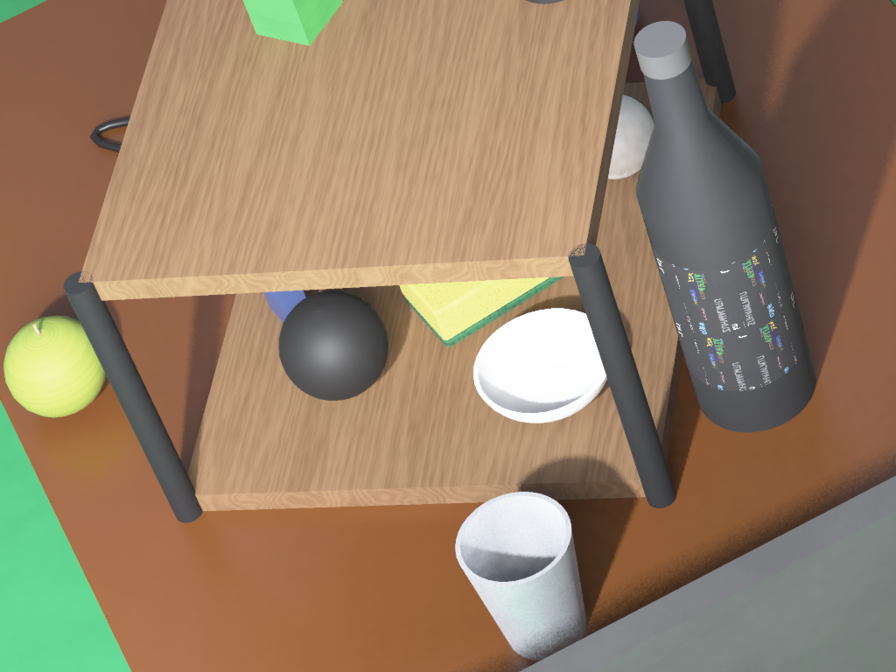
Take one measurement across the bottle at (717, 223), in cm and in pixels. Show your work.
Actual size ≈ 7.4 cm
Opposite edges: (650, 242), (772, 209)
Size in the image = √((772 − 650)² + (242 − 209)²) = 126 px
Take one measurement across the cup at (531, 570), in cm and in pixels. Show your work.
Actual size ≈ 6.2 cm
Opposite edges: (481, 598), (574, 548)
Size in the image = √((574 − 481)² + (598 − 548)²) = 106 px
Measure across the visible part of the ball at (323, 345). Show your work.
Actual size ≈ 7.0 cm
Opposite edges: (278, 345), (388, 345)
Size in the image = 388 − 278 = 110 px
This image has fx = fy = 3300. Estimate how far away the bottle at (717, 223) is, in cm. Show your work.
Distance = focal length × actual size ÷ size in the image = 3300 × 7.4 ÷ 126 = 193.8 cm
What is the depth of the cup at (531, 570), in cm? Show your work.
Distance = focal length × actual size ÷ size in the image = 3300 × 6.2 ÷ 106 = 193.0 cm
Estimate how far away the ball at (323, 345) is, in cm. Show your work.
Distance = focal length × actual size ÷ size in the image = 3300 × 7.0 ÷ 110 = 210.0 cm
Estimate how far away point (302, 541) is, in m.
2.08
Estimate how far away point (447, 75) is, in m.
2.01
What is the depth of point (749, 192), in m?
1.92
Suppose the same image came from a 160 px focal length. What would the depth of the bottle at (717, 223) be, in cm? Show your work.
Distance = focal length × actual size ÷ size in the image = 160 × 7.4 ÷ 126 = 9.4 cm
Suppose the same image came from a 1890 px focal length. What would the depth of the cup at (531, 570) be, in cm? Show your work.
Distance = focal length × actual size ÷ size in the image = 1890 × 6.2 ÷ 106 = 110.5 cm
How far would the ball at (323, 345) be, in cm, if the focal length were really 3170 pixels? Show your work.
Distance = focal length × actual size ÷ size in the image = 3170 × 7.0 ÷ 110 = 201.7 cm
